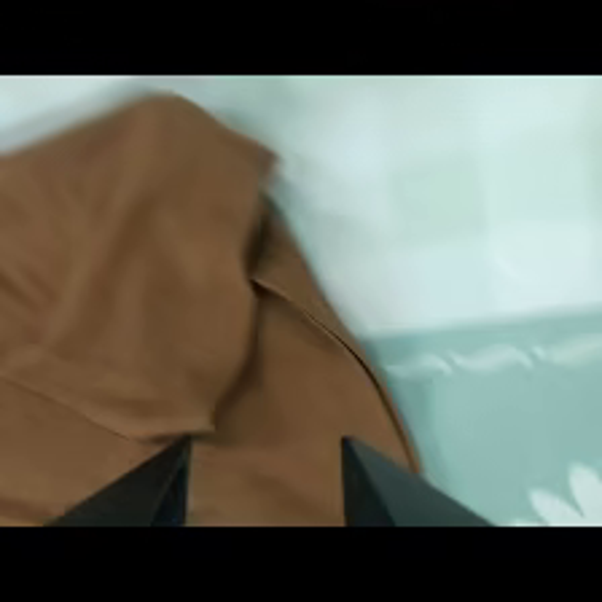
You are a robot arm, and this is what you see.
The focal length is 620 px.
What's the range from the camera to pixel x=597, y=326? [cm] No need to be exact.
27

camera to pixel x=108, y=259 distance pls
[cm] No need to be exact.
33

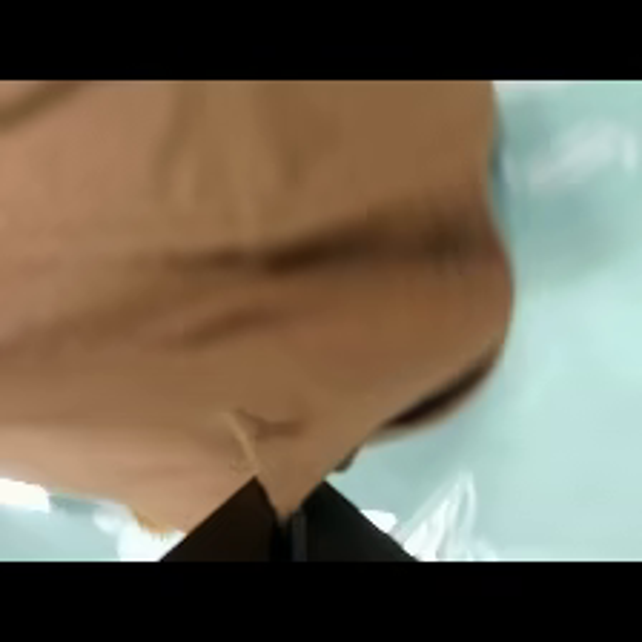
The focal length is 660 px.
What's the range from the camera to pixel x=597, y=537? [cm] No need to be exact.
22

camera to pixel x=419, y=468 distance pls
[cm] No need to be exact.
25

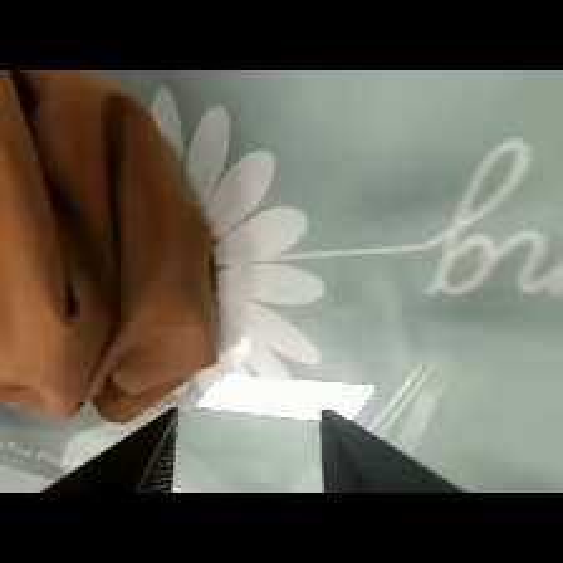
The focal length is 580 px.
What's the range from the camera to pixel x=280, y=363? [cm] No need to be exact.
22

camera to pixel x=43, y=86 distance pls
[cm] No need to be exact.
19

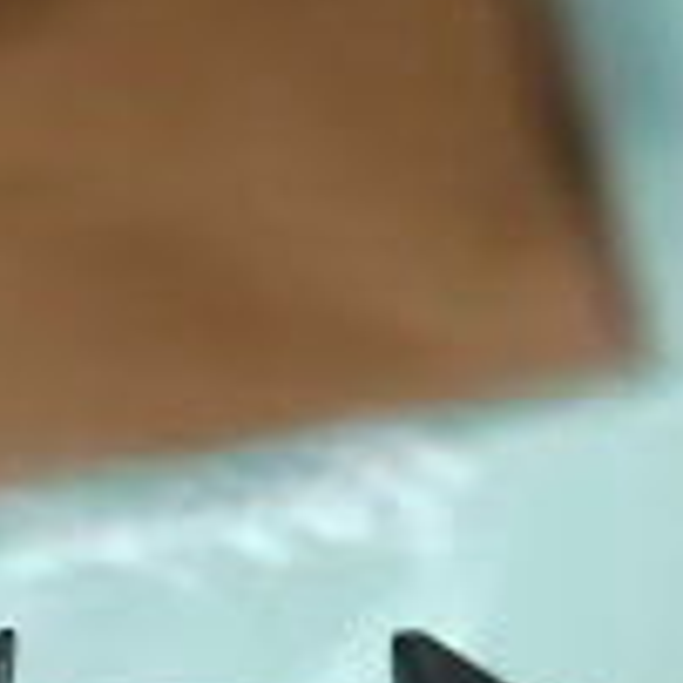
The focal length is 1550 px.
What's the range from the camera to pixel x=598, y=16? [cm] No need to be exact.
21

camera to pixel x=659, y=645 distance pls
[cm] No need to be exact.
25

